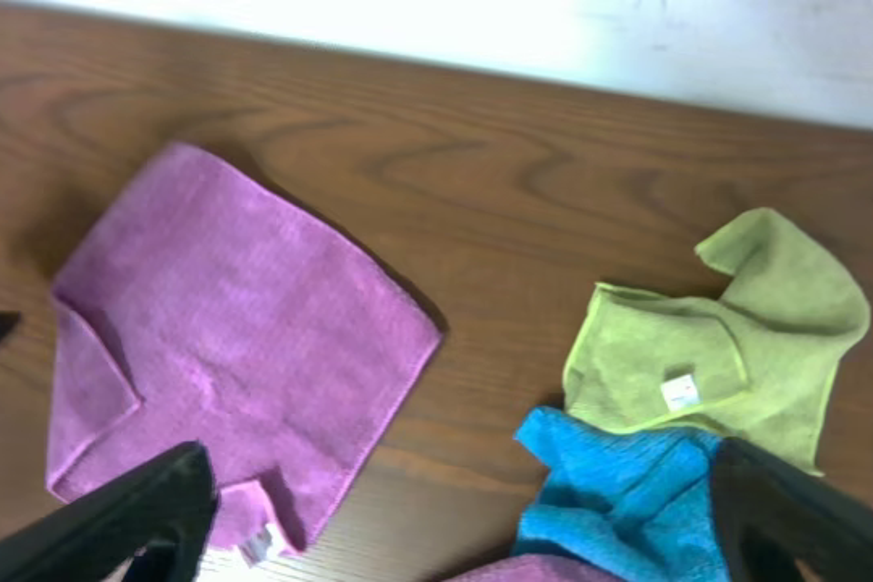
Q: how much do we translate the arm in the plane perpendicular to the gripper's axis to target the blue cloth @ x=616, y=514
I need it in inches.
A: Right by 4.5 inches, then down by 8.9 inches.
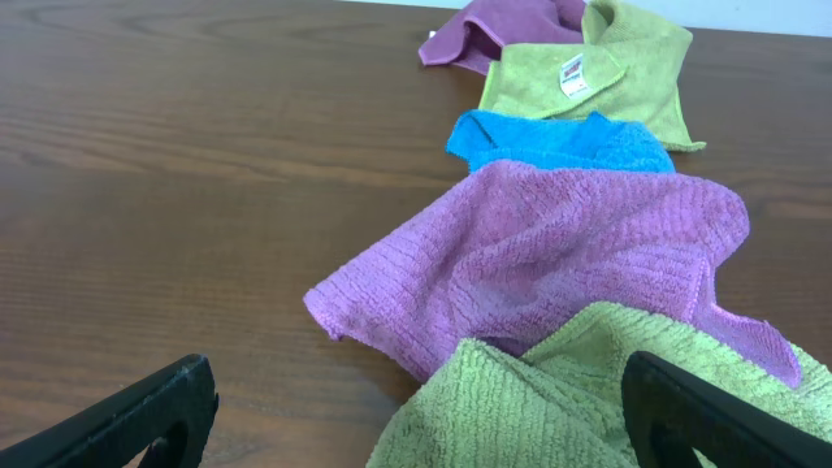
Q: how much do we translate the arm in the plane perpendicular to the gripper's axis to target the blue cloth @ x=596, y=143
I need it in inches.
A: Right by 5.4 inches, then up by 0.0 inches.
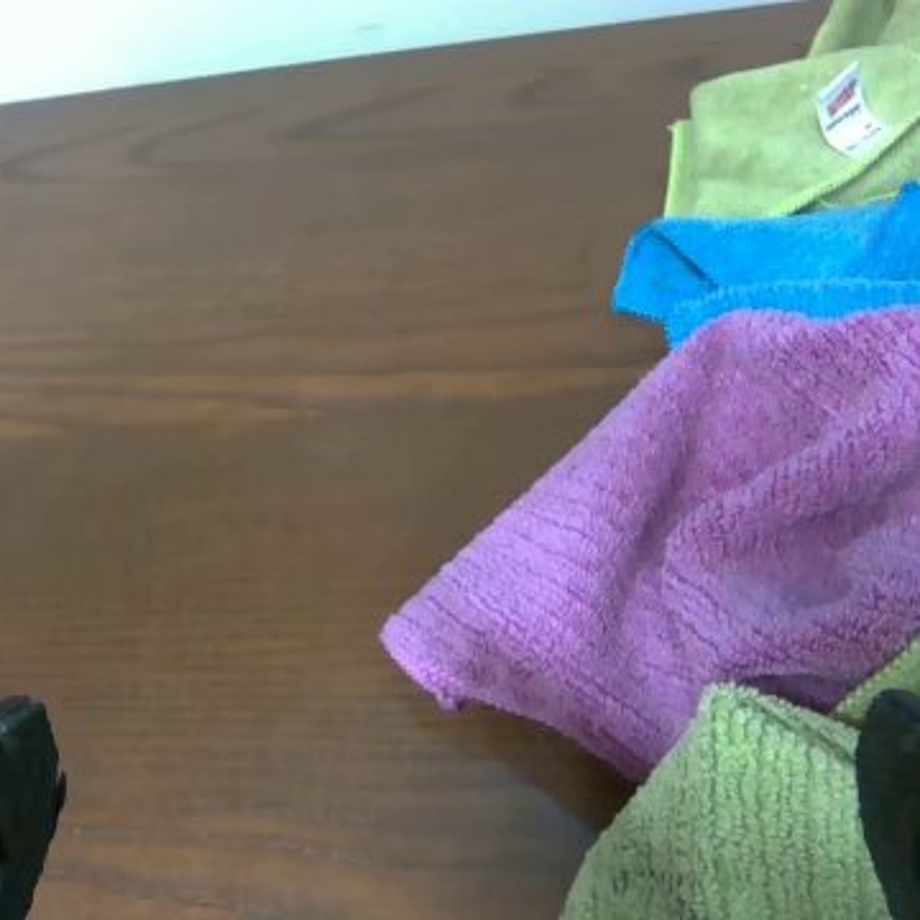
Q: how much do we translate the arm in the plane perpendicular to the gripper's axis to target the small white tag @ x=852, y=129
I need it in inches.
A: Right by 6.5 inches, then up by 2.1 inches.
